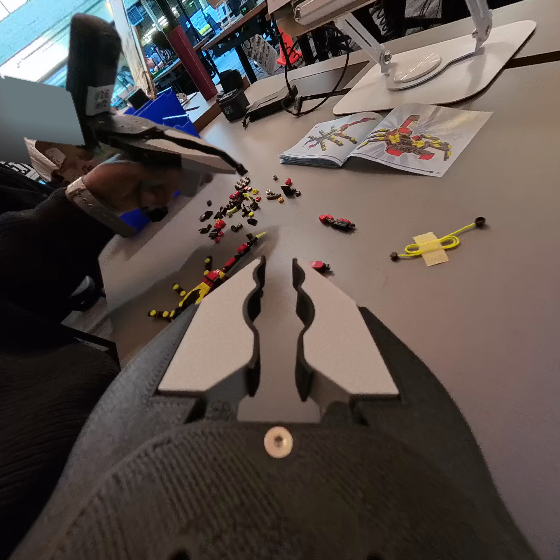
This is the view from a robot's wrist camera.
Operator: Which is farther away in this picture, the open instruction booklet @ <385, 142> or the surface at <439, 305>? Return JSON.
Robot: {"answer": "open instruction booklet @ <385, 142>"}
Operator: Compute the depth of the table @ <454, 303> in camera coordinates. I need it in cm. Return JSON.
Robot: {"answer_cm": 16.9}
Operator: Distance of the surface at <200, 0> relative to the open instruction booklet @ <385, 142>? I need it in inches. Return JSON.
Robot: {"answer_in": 260.3}
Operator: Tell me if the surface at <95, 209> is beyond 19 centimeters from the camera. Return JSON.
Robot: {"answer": true}
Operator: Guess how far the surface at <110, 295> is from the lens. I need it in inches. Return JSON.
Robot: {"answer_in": 17.1}
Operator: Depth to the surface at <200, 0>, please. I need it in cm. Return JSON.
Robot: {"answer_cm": 433.0}
